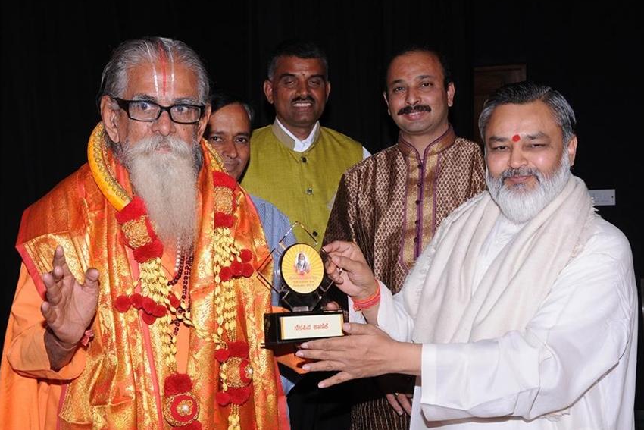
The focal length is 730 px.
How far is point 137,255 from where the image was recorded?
88.0 inches

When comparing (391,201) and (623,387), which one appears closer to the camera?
(623,387)

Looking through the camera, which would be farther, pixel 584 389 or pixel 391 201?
pixel 391 201

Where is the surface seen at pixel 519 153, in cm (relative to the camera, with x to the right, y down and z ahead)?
(67, -21, 248)

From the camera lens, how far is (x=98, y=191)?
2.30m

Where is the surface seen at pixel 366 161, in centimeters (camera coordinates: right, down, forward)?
(23, -27, 373)

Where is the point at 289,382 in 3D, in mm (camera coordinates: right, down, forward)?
(-144, 732, 3180)

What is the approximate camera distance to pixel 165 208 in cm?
235

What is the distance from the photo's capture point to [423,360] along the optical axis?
216cm

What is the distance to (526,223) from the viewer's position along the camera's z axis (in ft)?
8.13

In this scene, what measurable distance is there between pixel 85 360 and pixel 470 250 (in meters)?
1.33

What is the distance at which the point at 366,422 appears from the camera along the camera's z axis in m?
3.56

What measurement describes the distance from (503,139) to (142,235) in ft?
4.06

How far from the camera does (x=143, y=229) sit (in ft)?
7.36

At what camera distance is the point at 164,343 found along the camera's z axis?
86.7 inches

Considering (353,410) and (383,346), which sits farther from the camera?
(353,410)

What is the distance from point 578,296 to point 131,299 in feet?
4.40

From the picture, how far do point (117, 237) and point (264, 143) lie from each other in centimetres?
200

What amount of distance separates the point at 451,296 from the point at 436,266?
0.21 m

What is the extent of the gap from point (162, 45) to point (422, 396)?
4.47 ft

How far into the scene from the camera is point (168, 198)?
2345mm
